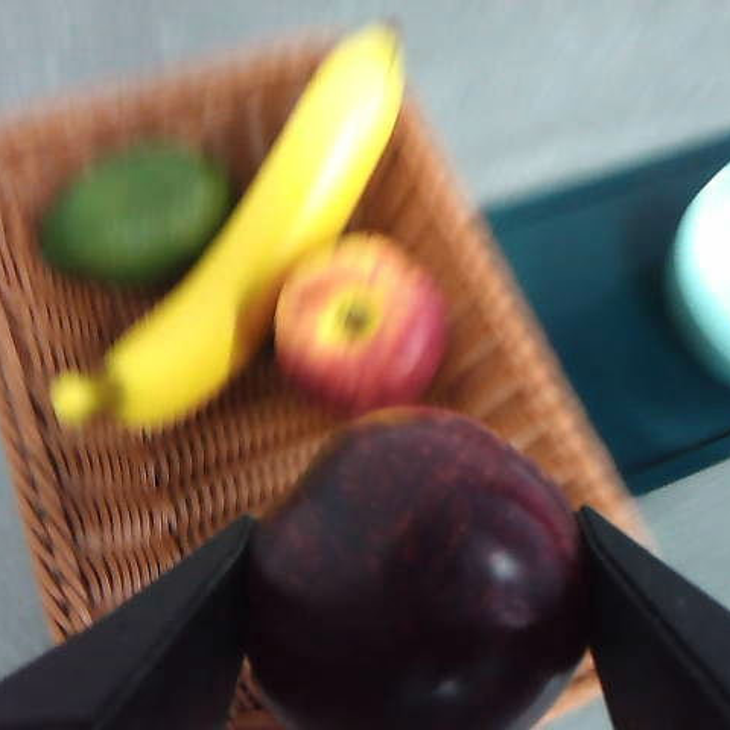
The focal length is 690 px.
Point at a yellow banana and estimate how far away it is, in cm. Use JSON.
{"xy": [250, 260], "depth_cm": 28.8}
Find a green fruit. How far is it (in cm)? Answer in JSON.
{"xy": [134, 213], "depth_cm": 28.5}
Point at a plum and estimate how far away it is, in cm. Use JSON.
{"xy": [415, 572], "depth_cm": 9.6}
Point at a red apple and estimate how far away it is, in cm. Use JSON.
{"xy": [362, 320], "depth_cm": 26.2}
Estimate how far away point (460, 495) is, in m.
0.101
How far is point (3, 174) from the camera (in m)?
0.286
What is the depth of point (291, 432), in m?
0.312
